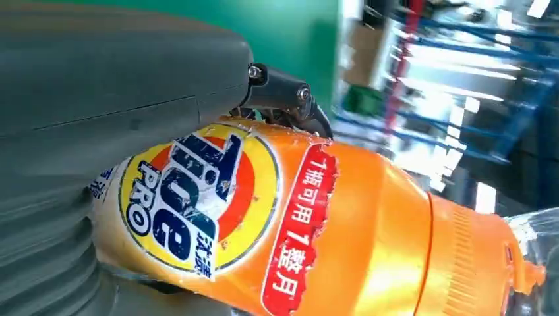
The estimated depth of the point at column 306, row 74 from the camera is 76.0 cm.
